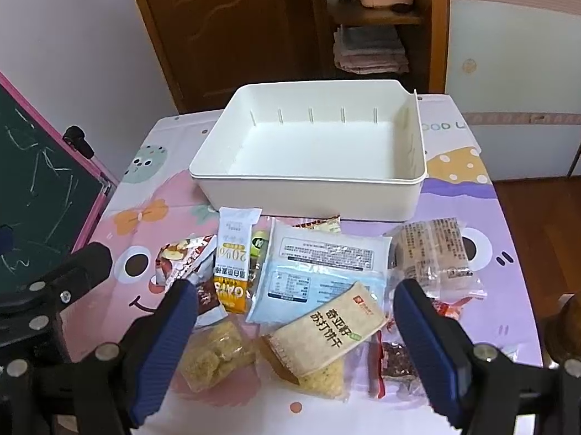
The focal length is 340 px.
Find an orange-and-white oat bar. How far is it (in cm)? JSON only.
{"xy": [233, 262], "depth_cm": 37.5}
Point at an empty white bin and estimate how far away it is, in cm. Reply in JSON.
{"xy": [311, 151], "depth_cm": 57.3}
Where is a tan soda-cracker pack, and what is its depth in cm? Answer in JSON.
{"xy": [330, 333], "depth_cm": 30.9}
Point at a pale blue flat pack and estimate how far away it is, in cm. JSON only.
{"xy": [322, 267], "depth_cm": 37.2}
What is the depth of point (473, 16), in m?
0.807
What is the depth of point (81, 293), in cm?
11.7
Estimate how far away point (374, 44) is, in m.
1.246
